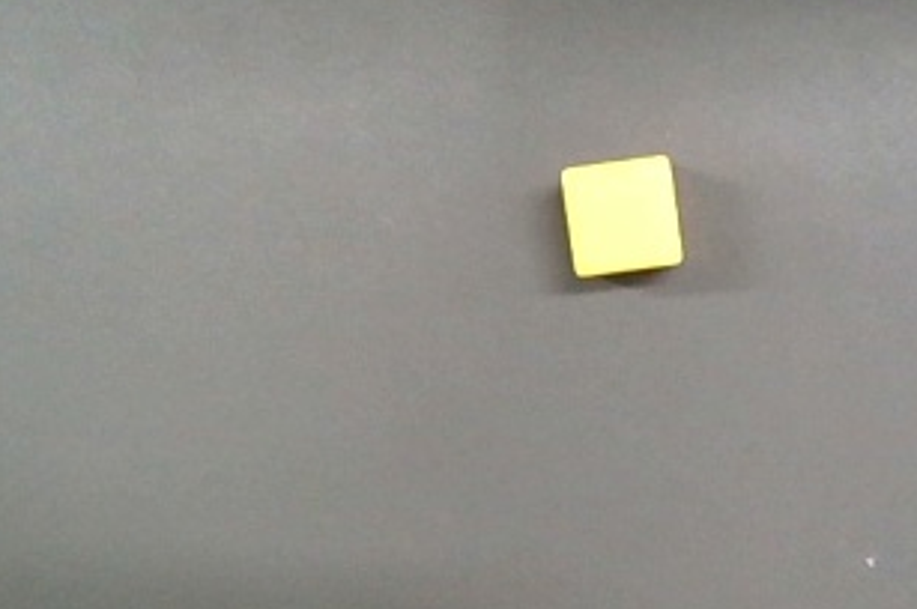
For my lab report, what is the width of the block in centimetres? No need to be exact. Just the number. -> 5
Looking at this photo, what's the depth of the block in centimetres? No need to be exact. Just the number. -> 53
